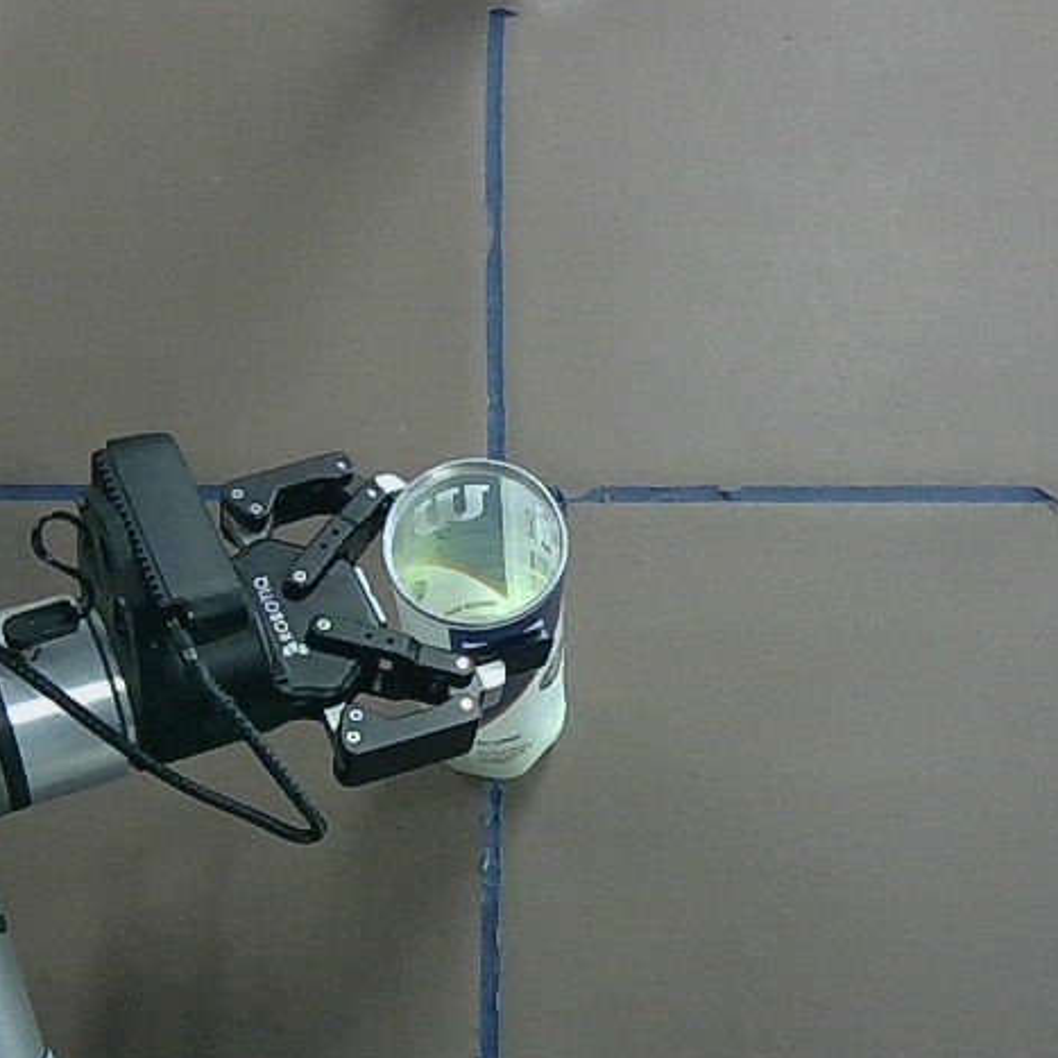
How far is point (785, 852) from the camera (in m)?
0.825
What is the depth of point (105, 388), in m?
0.922
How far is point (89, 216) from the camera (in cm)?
96.5
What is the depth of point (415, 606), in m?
0.660
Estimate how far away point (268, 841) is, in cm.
82.3
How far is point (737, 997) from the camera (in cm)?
79.7
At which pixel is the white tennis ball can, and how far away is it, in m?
(479, 549), 0.740 m
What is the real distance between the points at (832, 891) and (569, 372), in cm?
33.7
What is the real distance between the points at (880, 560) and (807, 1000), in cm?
25.3
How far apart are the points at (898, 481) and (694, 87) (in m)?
0.298
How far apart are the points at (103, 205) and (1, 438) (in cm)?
17.0
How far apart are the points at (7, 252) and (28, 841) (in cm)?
36.6
